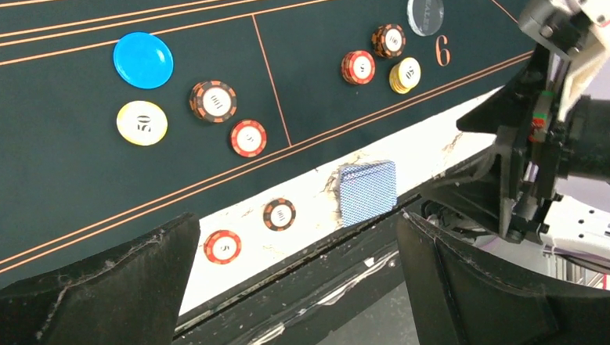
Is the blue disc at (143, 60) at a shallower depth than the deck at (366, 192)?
Yes

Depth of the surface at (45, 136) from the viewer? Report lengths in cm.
29.7

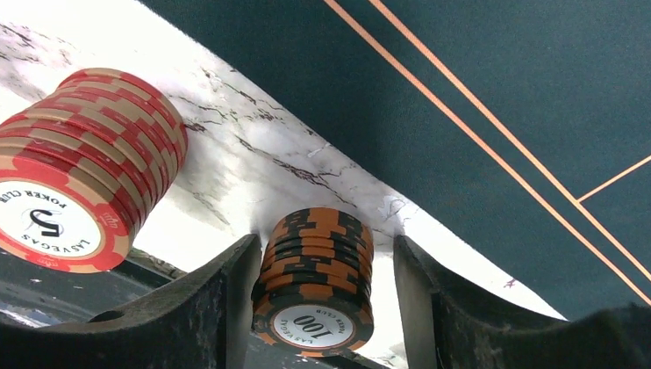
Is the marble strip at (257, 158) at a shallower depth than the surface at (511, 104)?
No

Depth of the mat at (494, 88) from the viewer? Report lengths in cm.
10.5

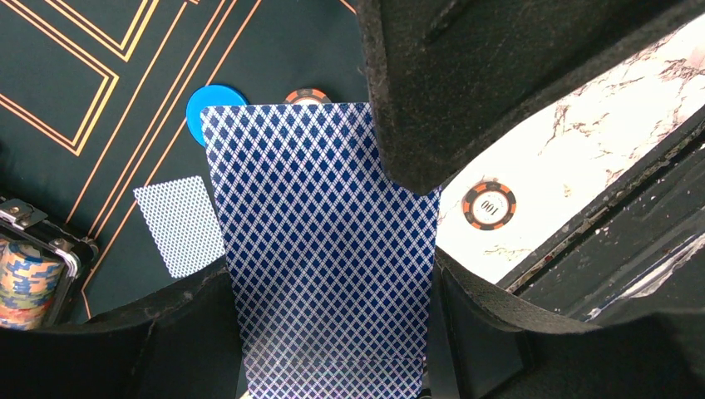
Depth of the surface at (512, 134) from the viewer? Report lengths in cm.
26.7

